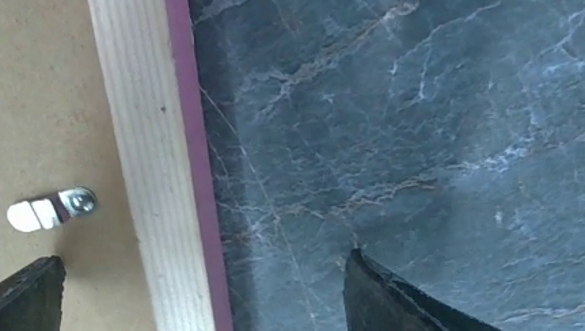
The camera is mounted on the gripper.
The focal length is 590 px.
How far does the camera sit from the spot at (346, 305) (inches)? 5.8
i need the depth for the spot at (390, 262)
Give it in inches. 6.0
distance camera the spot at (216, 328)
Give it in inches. 6.3
